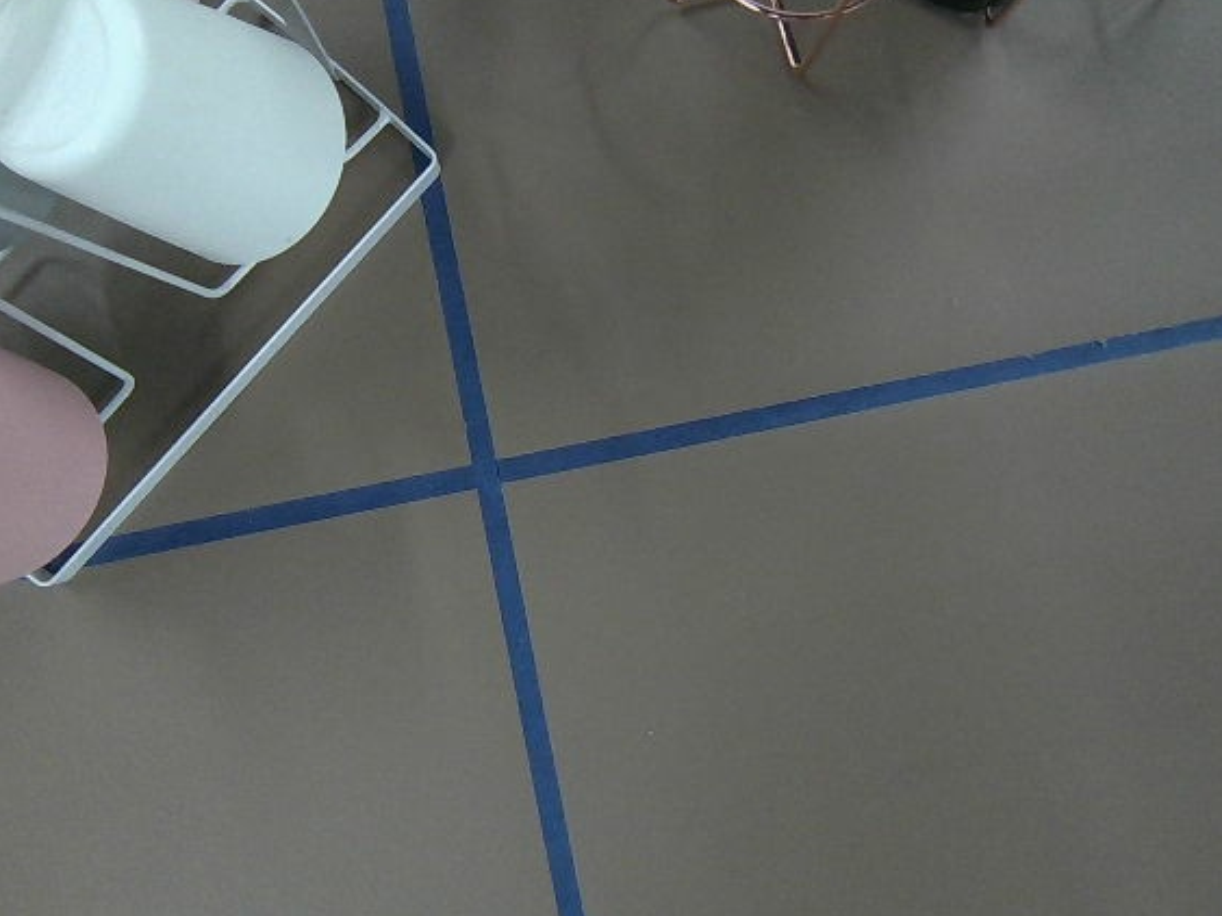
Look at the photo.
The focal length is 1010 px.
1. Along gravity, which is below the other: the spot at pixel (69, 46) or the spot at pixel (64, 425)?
It's the spot at pixel (64, 425).
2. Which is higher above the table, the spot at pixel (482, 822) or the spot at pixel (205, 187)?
It's the spot at pixel (205, 187).
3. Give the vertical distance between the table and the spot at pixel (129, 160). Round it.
Its height is 0.15 metres.
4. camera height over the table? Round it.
It's 0.41 metres up.
